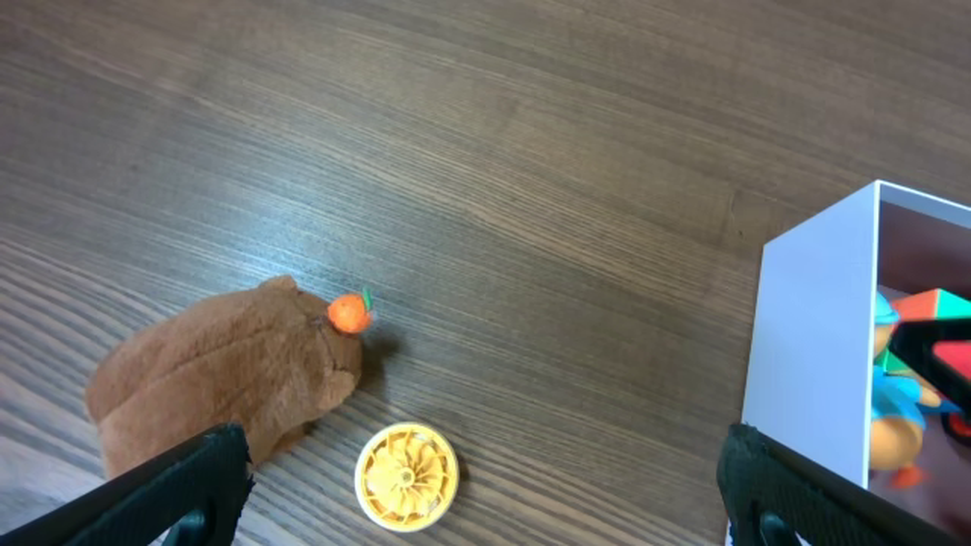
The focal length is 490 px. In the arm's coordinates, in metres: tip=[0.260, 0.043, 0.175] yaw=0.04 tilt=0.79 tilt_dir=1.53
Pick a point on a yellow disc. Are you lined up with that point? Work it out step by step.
Yellow disc: at (405, 475)
Going straight down, the gripper lands at: (456, 445)
Gap right in the picture ≈ -0.025 m
Gap up in the picture ≈ -0.014 m
Picture right, in the arm's axes = (cos(yaw), sin(yaw)) = (cos(0.04), sin(0.04)) = (0.999, 0.040)
Picture up, in the arm's axes = (-sin(yaw), cos(yaw)) = (-0.040, 0.999)
Move = gap right × picture right + gap up × picture up = -0.025 × (0.999, 0.040) + (-0.014) × (-0.040, 0.999) = (-0.024, -0.015) m
Target = tip + move = (0.260, 0.043) + (-0.024, -0.015) = (0.236, 0.028) m
Distance to move = √((-0.024)² + (-0.015)²) = 0.028 m
Lined up (within 0.02 m)? 0.028 ≥ 0.02, so no
